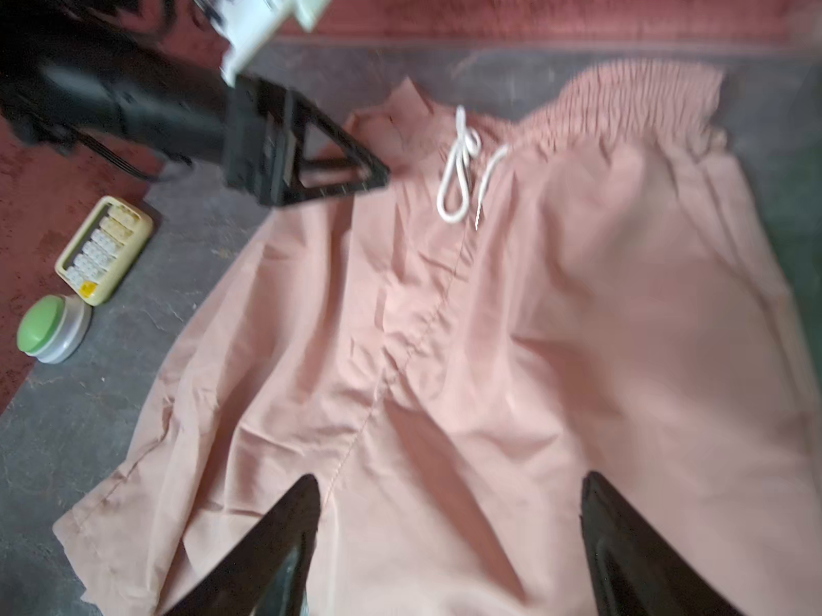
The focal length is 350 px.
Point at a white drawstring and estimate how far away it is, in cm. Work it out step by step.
Pixel: (465, 150)
Edges: (448, 222), (468, 127)
Size in pixels = √((468 - 448)² + (222 - 127)²) = 97 px
True size ≈ 8.3 cm
Depth = focal length · true size / size in pixels = 350 · 8.3 / 97 = 29.9 cm
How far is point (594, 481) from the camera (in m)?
0.089
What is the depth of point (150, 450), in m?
0.303
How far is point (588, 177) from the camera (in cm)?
27.7
